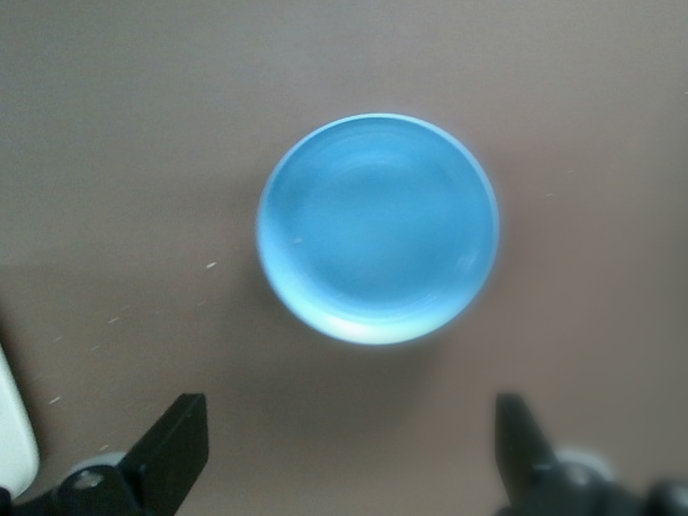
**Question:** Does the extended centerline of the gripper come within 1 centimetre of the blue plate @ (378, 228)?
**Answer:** no

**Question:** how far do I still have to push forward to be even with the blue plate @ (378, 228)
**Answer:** ~26.5 centimetres

